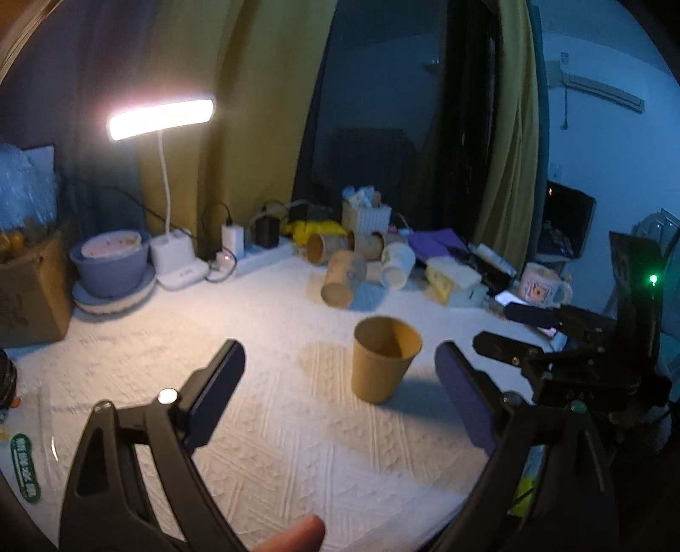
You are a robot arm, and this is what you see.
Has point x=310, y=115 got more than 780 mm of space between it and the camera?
no
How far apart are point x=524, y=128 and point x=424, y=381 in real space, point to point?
1238 mm
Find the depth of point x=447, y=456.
195 mm
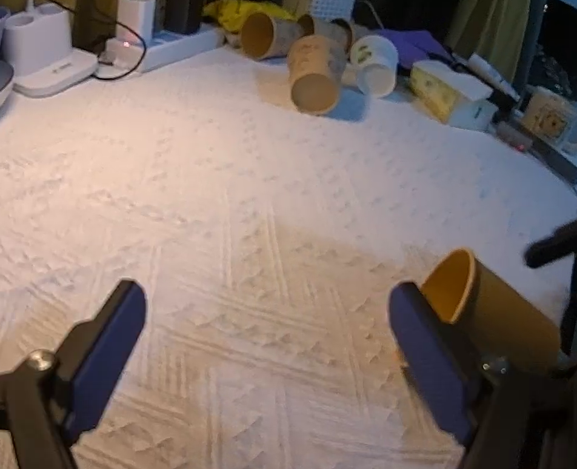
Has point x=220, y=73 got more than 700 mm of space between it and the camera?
no
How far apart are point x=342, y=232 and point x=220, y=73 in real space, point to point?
282 mm
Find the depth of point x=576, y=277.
294 mm
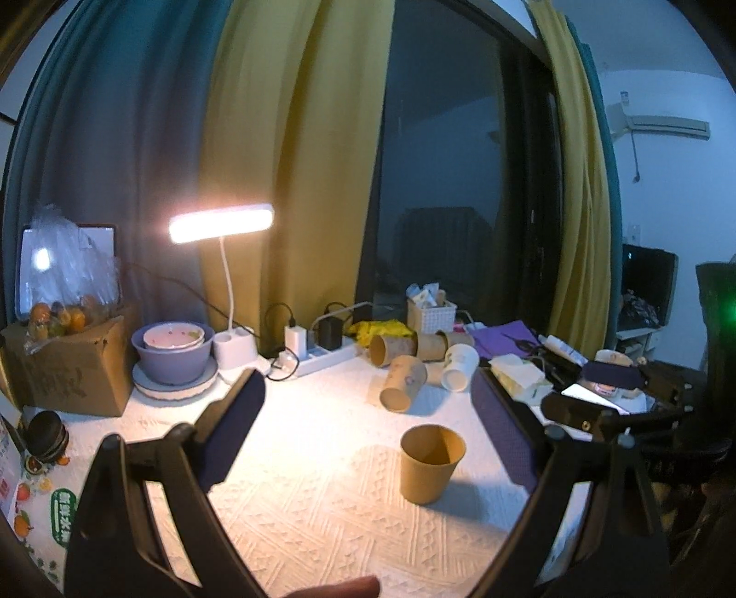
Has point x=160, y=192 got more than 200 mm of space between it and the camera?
yes
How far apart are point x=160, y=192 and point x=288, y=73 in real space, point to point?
341 mm
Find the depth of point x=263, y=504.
228 mm
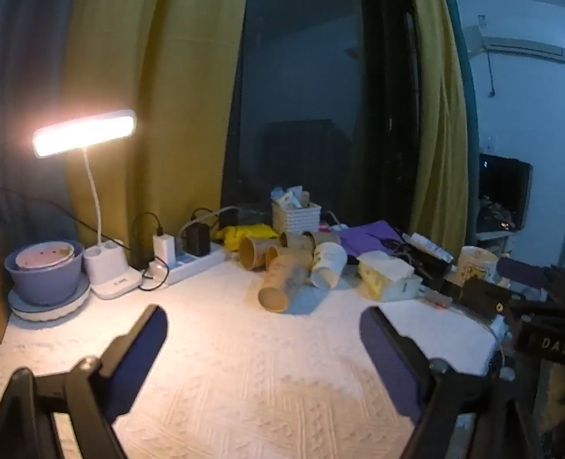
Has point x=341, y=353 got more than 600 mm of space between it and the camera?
no
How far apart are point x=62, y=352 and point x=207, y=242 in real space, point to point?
376 mm
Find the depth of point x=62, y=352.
241 mm
